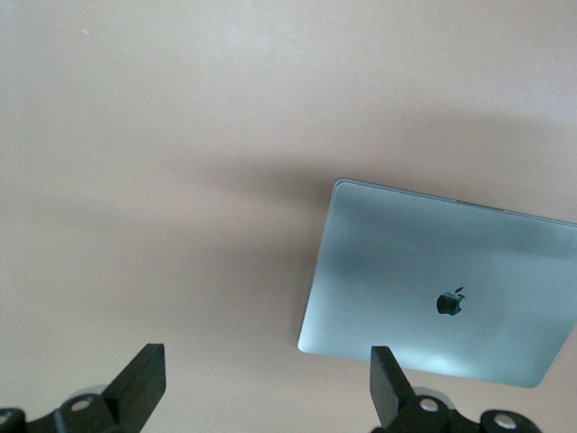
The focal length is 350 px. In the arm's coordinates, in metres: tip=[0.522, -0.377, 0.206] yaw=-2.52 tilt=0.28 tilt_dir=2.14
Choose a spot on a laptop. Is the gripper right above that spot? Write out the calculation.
Laptop: pixel (462, 286)
Spot straight below the gripper: (283, 208)
Gap right in the image ≈ 0.192 m
Gap up in the image ≈ -0.089 m
Image right, in the arm's axes = (cos(yaw), sin(yaw)) = (cos(-2.52), sin(-2.52)) = (-0.813, -0.582)
Image up, in the arm's axes = (-sin(yaw), cos(yaw)) = (0.582, -0.813)
Move = gap right × image right + gap up × image up = 0.192 × (-0.813, -0.582) + (-0.089) × (0.582, -0.813) = (-0.208, -0.039) m
Target = tip + move = (0.522, -0.377) + (-0.208, -0.039) = (0.314, -0.416) m
Distance to move = √((-0.208)² + (-0.039)²) = 0.212 m
Lined up (within 0.02 m)? 0.212 ≥ 0.02, so no
